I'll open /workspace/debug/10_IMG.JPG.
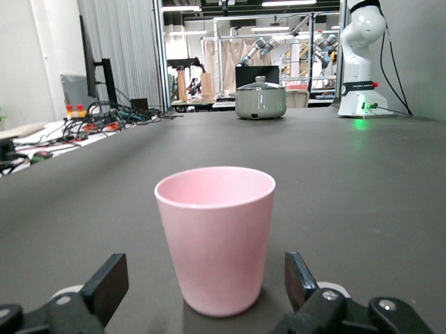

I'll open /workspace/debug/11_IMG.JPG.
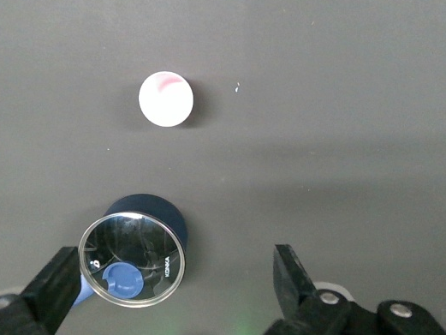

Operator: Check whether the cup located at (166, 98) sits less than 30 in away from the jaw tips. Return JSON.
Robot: {"answer": true}
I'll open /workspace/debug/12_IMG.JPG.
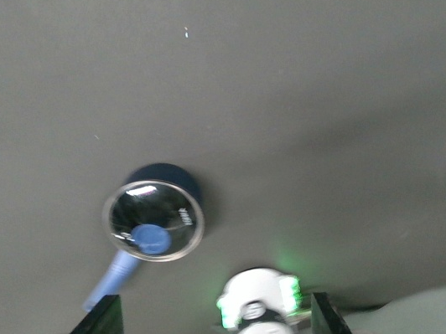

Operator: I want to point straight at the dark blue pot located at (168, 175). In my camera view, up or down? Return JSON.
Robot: {"answer": "up"}
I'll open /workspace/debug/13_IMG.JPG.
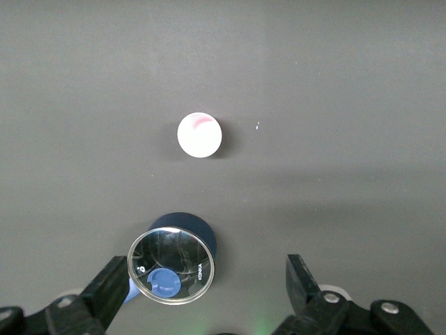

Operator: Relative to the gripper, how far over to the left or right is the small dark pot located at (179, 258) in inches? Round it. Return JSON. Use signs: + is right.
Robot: {"right_in": -3}
